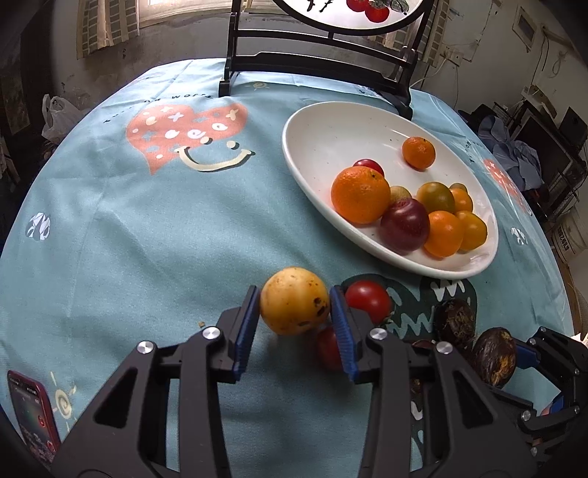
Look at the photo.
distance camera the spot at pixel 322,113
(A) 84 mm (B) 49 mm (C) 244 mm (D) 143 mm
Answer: (C)
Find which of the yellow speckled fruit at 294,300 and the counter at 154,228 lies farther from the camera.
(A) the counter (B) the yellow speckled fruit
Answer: (A)
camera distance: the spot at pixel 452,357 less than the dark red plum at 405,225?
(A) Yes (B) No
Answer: (A)
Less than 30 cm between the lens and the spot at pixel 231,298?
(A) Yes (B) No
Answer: (A)
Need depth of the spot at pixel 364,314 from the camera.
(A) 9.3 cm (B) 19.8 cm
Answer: (A)
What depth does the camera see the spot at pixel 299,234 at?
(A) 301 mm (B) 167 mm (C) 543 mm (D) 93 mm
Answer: (B)
